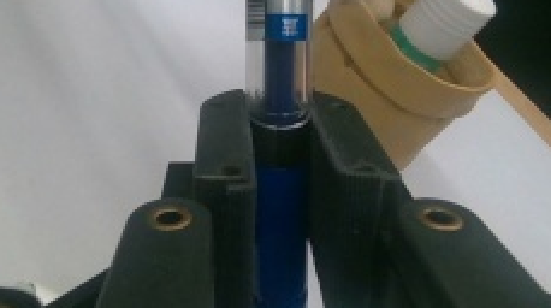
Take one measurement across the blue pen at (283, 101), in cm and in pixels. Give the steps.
Real span ≈ 1.0 cm
Edges: (249, 101), (309, 101)
Span in pixels = 309 - 249 = 60 px
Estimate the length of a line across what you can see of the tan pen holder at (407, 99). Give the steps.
Real span ≈ 6.8 cm
Edges: (333, 6), (451, 119)
Span in pixels = √((451 - 333)² + (119 - 6)²) = 163 px
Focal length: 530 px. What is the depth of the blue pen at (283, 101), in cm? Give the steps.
Depth = focal length · real span / span in pixels = 530 · 1.0 / 60 = 8.8 cm
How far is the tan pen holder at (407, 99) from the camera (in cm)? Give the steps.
Depth = focal length · real span / span in pixels = 530 · 6.8 / 163 = 22.1 cm
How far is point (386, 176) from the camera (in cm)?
7.2
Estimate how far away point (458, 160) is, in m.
0.317
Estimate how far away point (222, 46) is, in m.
0.292
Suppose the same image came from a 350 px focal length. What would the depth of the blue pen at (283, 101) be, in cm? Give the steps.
Depth = focal length · real span / span in pixels = 350 · 1.0 / 60 = 5.8 cm
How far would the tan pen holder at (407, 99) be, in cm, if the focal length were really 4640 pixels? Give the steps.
Depth = focal length · real span / span in pixels = 4640 · 6.8 / 163 = 193.6 cm
